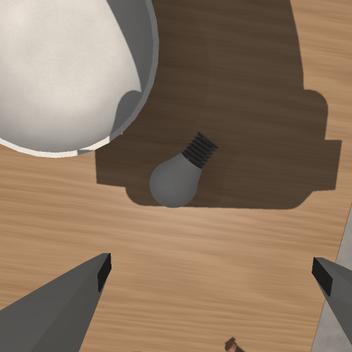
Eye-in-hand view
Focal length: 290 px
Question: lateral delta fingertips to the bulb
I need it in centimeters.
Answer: left by 1.5 cm

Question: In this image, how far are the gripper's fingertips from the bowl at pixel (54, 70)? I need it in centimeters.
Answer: 15.3 cm

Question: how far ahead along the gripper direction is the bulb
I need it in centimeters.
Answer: 5.9 cm

